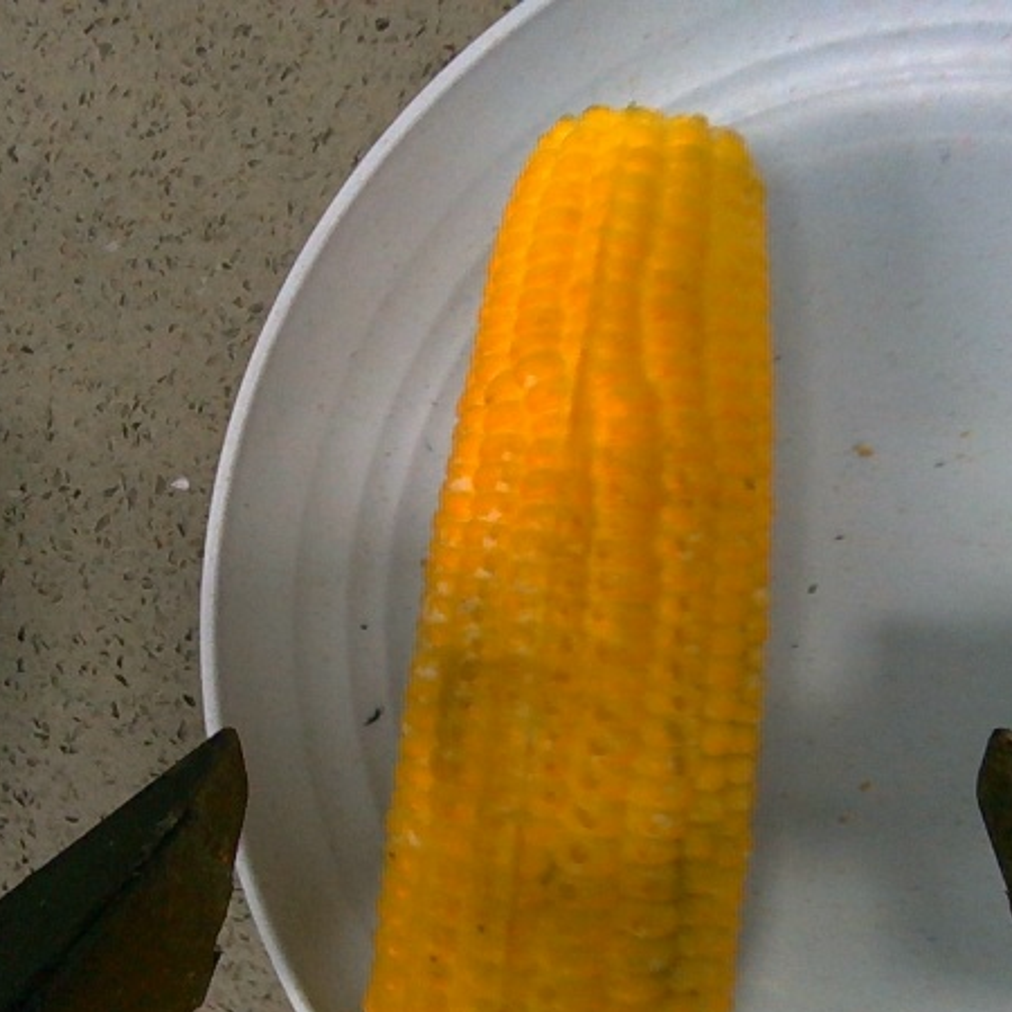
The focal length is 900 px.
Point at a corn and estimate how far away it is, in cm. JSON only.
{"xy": [556, 943], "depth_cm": 10.6}
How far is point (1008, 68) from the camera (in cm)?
13.2
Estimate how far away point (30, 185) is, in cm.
18.3
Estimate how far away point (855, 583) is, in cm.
14.0
